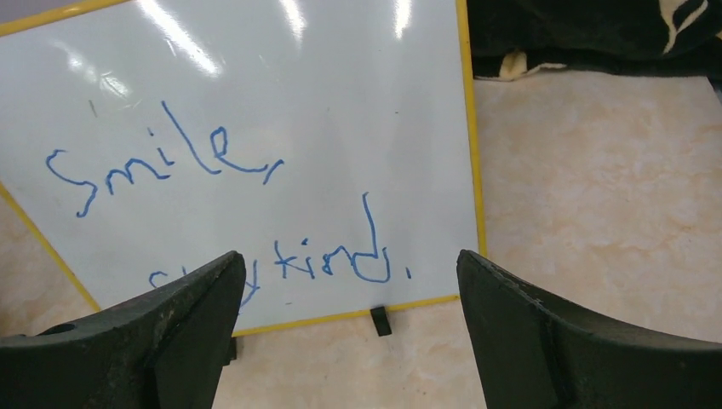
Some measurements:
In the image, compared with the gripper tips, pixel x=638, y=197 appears higher.
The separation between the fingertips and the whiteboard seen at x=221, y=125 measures 15.4 centimeters.
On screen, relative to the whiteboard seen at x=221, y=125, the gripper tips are lower.
